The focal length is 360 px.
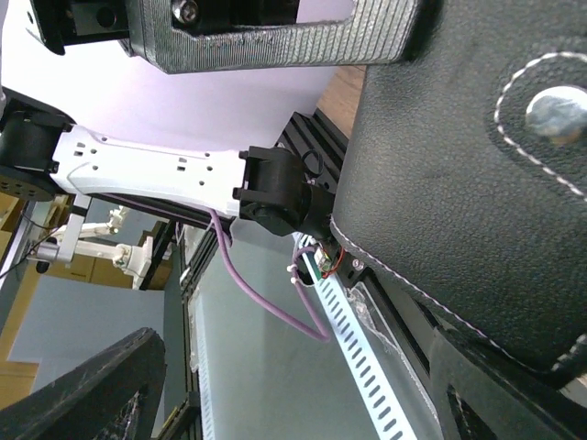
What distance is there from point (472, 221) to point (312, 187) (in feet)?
1.21

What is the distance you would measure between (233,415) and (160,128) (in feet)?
1.67

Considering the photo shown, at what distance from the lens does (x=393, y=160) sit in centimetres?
8.6

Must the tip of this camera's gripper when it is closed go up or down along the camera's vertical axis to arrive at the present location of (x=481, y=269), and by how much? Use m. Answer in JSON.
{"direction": "up", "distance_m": 0.024}

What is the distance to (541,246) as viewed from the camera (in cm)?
6.3

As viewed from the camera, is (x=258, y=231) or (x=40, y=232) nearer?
(x=258, y=231)

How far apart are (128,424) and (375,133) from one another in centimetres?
9.1

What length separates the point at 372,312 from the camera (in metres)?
0.38

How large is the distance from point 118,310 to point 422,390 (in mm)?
3720

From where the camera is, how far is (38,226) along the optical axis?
0.74 m

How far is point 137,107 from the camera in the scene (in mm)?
616

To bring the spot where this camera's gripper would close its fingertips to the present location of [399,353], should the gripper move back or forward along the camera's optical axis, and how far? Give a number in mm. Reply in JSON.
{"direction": "forward", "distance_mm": 243}

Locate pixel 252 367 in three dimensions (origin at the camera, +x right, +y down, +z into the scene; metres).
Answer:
(-0.061, 0.230, 0.556)

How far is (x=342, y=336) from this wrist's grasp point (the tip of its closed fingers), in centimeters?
33.7

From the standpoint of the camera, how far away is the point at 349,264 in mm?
429

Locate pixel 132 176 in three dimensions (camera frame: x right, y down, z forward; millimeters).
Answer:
(-167, -46, 374)

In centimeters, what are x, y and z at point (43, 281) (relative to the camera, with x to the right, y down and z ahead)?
(-241.0, 60.2, 343.8)

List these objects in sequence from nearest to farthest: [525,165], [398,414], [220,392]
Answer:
[525,165] → [398,414] → [220,392]

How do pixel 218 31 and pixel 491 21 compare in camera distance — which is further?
pixel 218 31

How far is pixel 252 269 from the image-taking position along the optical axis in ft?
2.15

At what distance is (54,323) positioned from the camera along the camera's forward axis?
3178mm

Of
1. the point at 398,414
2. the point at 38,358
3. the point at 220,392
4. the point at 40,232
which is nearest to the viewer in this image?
the point at 398,414

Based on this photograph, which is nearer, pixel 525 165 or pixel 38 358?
pixel 525 165

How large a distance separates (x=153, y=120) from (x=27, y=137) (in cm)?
29.8

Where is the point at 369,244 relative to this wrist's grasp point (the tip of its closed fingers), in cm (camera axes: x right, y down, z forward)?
(1.9, -2.8, 0.2)

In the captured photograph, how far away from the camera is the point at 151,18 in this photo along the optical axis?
102mm

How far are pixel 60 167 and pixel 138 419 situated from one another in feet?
1.17
